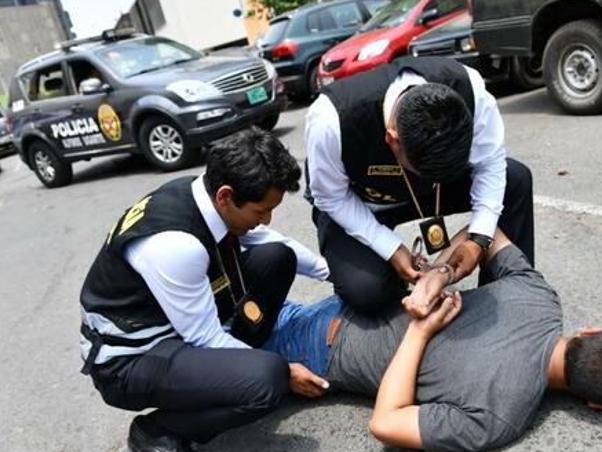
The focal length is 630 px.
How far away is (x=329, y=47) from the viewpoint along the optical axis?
415 inches

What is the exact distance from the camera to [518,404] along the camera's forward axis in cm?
185

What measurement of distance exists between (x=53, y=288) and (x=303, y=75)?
677 centimetres

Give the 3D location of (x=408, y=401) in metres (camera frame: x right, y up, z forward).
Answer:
(0.34, -0.56, 1.96)

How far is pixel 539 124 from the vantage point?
5.68m

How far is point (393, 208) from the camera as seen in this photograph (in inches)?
105

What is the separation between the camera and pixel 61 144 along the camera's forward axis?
8.85 meters

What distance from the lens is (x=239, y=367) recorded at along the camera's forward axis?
2077 mm

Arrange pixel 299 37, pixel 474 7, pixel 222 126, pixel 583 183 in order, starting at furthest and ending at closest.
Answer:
pixel 299 37
pixel 222 126
pixel 474 7
pixel 583 183

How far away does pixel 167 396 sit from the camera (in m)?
2.12

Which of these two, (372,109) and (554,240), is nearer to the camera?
(372,109)

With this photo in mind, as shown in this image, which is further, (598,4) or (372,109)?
(598,4)

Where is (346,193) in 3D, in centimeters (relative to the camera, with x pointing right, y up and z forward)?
(18, 13, 247)

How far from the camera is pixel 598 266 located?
2866mm

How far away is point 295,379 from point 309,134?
34.9 inches

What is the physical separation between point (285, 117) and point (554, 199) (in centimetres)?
702

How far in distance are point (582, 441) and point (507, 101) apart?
19.4 ft

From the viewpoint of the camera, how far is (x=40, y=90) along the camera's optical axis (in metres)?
8.86

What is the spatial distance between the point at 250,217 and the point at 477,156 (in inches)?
35.6

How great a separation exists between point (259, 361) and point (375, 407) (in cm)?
43

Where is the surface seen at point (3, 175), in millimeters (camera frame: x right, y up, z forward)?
(-6309, 1067, 14043)

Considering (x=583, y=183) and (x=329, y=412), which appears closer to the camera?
(x=329, y=412)

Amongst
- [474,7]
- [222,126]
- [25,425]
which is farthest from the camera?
[222,126]
